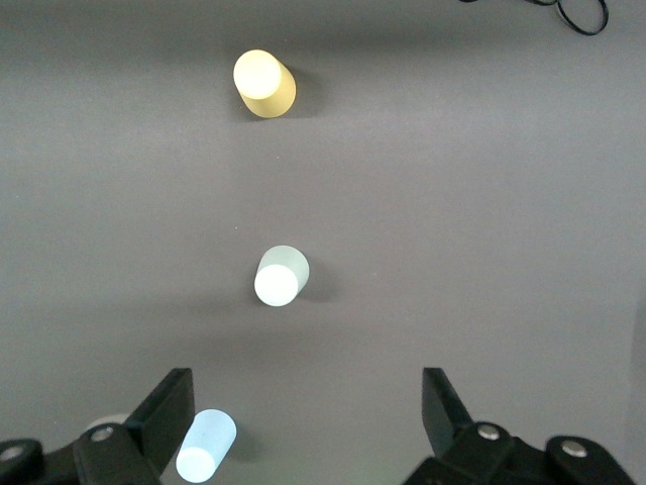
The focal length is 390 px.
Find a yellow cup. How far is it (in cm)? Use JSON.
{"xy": [265, 84], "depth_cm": 46.2}
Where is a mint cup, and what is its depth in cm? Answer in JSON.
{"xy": [281, 275], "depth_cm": 50.2}
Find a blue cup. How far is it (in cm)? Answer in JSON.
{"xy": [206, 446], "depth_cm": 56.2}
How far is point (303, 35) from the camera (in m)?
0.532
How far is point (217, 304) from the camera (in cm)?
60.2
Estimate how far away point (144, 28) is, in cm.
53.5
